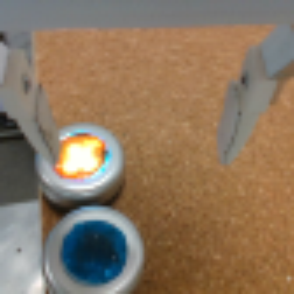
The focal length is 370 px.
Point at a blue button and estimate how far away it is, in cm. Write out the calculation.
Position in the image: (92, 253)
Endpoints: (61, 253), (124, 253)
Apparent size = 124 - 61 = 63 px
Actual size: about 4.0 cm
Distance from the camera = focal length * actual size / apparent size = 370 * 4.0 / 63 = 23.5 cm
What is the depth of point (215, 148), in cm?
34.0
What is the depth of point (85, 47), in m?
0.398
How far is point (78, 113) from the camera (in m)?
0.351
